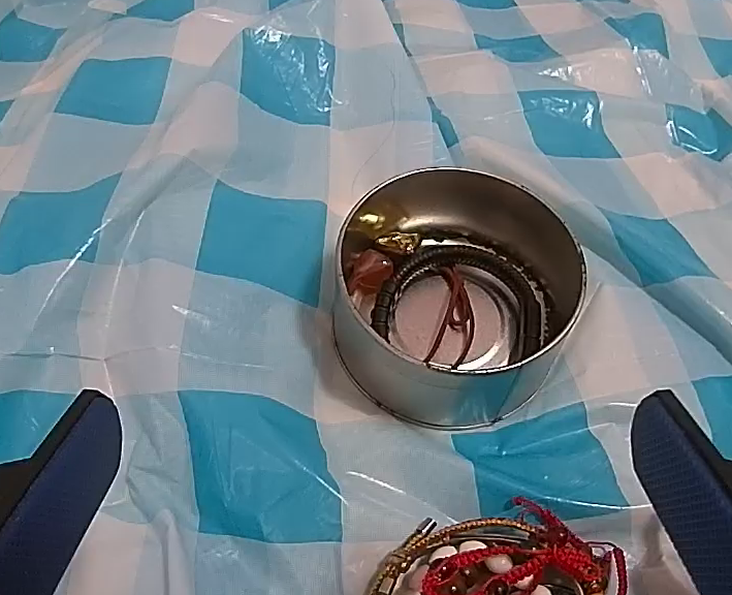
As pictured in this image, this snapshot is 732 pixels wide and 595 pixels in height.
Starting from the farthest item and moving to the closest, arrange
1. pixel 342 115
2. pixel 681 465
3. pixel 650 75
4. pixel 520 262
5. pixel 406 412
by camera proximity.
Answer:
pixel 650 75 → pixel 342 115 → pixel 520 262 → pixel 406 412 → pixel 681 465

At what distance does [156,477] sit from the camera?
8.97 inches

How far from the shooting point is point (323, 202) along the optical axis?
0.306 meters

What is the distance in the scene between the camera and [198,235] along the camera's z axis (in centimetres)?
27.0

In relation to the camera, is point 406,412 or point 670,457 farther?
point 406,412

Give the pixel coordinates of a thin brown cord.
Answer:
(460,322)

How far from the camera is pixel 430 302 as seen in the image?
0.283m

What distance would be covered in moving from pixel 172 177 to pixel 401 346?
12.6 centimetres

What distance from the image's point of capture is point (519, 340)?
0.894 feet

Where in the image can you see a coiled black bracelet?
(481,271)

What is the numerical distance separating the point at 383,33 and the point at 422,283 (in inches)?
6.60

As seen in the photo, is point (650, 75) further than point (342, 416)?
Yes

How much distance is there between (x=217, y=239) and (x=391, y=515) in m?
0.138

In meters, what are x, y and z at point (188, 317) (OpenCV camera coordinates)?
(-0.070, 0.009, 0.244)

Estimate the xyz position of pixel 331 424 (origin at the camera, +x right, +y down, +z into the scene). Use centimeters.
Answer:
(-1.3, 4.9, 24.4)

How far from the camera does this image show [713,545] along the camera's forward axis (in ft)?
0.251

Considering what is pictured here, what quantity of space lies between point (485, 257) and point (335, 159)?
0.097m

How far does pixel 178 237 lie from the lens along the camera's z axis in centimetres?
26.5

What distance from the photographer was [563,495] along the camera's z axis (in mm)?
228
